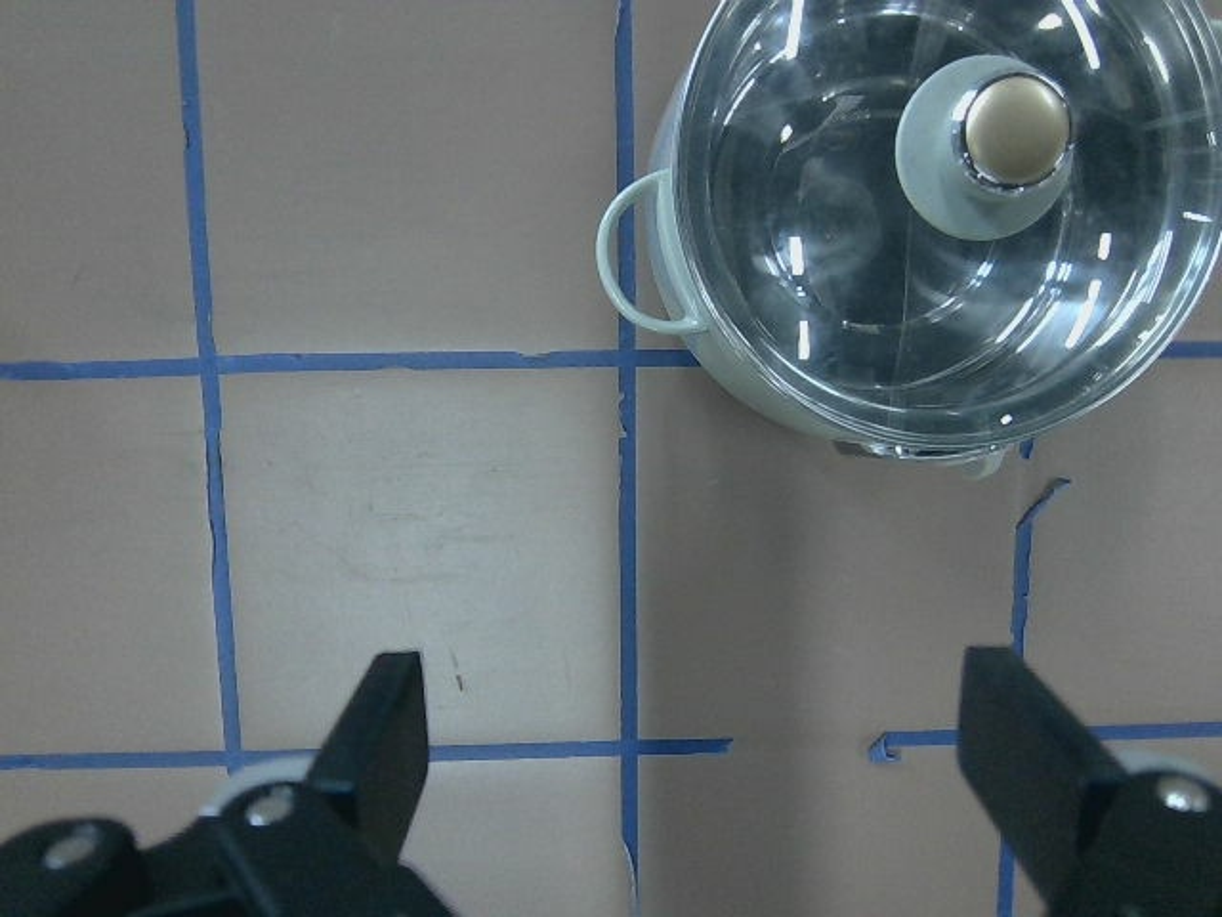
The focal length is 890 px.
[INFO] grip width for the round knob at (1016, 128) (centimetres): 3.7
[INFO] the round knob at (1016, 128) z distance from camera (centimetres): 31.7
